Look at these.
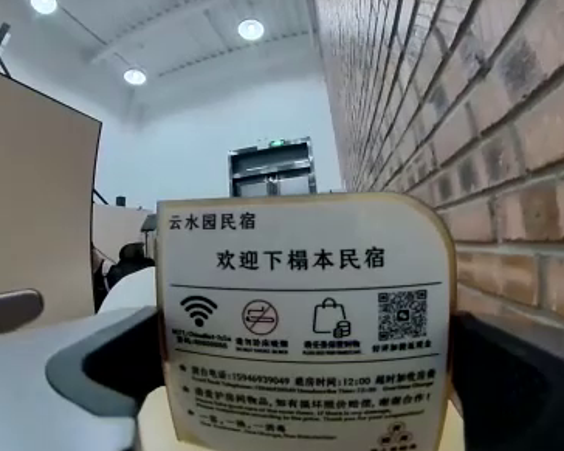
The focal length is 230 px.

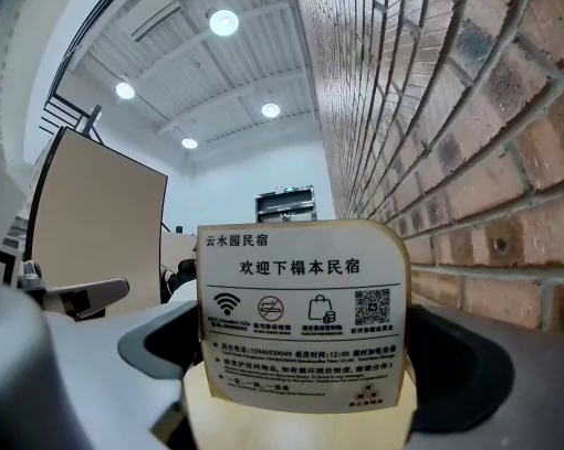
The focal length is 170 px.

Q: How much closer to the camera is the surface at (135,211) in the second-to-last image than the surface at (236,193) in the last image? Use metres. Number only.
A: 2.00
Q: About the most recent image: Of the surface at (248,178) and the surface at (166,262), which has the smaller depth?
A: surface at (166,262)
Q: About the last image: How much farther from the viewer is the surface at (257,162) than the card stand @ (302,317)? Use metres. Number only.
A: 5.56
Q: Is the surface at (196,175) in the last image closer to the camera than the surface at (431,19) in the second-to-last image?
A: No
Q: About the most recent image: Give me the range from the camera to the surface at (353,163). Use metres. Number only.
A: 0.81
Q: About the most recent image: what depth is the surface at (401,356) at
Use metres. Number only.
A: 0.06
